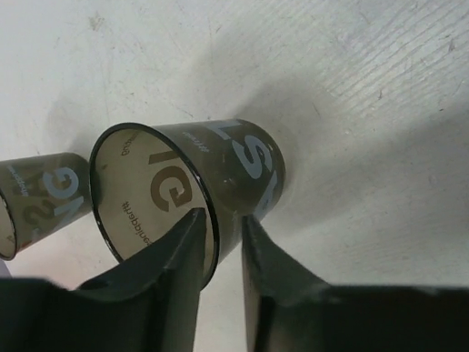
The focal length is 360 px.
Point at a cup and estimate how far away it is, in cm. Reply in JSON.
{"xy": [23, 200], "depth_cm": 28.3}
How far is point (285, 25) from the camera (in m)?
0.201
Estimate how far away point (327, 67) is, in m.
0.194
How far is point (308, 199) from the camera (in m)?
0.225
